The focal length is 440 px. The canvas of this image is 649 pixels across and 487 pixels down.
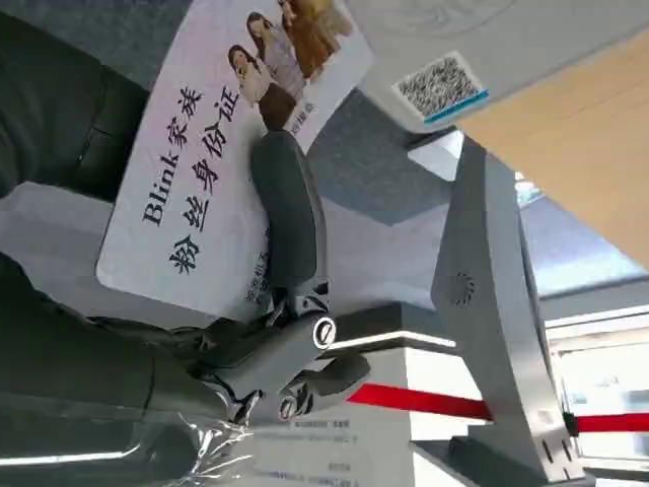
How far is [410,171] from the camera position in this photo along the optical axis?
1600 mm

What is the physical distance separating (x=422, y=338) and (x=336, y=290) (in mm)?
776

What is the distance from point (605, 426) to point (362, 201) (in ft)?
3.527

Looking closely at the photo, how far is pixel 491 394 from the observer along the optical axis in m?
1.095

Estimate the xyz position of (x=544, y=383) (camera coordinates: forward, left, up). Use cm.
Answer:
(116.8, -56.6, -36.2)

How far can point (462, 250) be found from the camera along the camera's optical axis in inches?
49.92

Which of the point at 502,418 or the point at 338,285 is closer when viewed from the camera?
the point at 502,418

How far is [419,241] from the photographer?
2167 mm

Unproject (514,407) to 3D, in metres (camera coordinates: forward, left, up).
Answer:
(1.048, -0.441, -0.383)

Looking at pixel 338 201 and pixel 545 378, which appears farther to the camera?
pixel 338 201

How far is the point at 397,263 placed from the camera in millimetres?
2442

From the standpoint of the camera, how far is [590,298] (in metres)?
3.129

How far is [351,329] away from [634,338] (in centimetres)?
201.9

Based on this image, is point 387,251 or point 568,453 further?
point 387,251

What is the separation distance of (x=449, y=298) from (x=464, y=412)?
0.315m

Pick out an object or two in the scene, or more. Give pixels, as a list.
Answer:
- sensor (473, 42)
- card (210, 162)

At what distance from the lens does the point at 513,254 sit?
1277 mm

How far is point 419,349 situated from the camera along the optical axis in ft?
10.297
